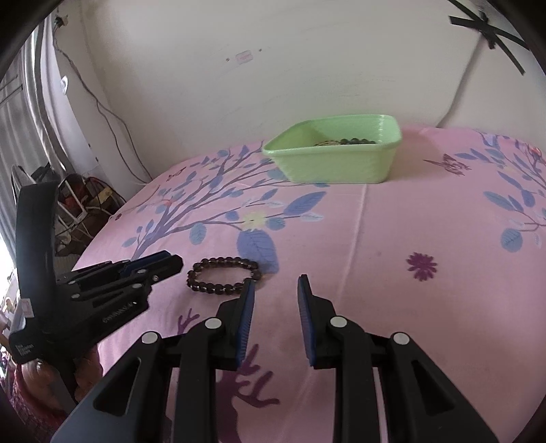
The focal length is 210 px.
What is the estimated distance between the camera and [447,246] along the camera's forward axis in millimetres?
127

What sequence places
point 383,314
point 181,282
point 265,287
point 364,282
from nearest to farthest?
1. point 383,314
2. point 364,282
3. point 265,287
4. point 181,282

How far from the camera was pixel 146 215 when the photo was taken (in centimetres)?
36.8

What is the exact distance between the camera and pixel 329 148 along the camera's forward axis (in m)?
0.196

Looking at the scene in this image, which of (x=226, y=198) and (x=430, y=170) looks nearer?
(x=430, y=170)

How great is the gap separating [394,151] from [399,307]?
159mm

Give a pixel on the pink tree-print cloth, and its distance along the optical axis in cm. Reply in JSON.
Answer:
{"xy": [410, 306], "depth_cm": 11.0}

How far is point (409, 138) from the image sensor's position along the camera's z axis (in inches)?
11.24

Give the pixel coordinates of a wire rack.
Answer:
(78, 204)

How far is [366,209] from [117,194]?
2.554 ft

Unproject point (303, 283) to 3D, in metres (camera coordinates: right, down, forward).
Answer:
(0.017, 0.029, 0.114)

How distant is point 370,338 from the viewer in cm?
6.7

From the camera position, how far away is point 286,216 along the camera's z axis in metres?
0.222

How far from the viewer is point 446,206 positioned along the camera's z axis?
15.6 cm

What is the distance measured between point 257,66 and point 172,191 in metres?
0.320

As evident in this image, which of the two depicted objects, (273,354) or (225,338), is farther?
(273,354)

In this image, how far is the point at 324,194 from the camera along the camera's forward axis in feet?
0.755

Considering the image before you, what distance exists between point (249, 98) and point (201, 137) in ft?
0.617

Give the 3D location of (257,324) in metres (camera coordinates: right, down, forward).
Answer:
(-0.012, 0.066, 0.139)
